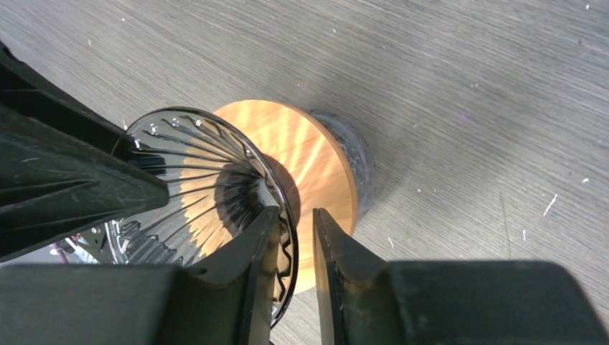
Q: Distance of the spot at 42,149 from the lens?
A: Around 11.5 cm.
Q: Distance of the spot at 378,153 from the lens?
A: Around 25.6 cm.
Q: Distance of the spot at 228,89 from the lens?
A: Around 30.9 cm.
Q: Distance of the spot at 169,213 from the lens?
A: Around 18.4 cm.
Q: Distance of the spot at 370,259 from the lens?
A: Around 8.2 cm.
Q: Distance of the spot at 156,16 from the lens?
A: Around 33.4 cm.
